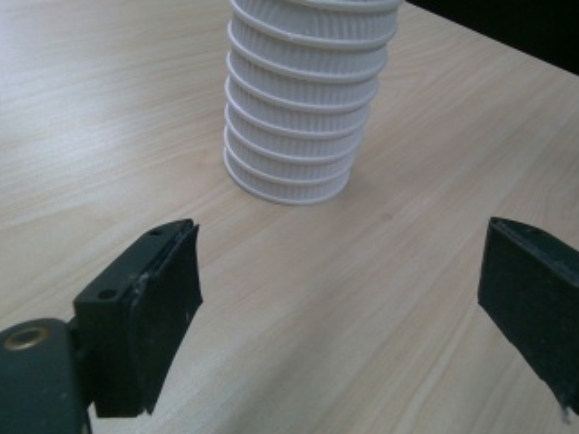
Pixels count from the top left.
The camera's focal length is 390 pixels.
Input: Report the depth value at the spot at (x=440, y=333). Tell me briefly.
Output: It's about 17.8 cm away.
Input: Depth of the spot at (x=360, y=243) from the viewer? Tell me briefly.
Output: 21.0 cm from the camera.
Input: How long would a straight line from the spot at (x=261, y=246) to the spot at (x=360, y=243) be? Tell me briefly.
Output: Roughly 5.4 cm.
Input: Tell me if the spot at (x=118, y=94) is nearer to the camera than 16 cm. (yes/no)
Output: No
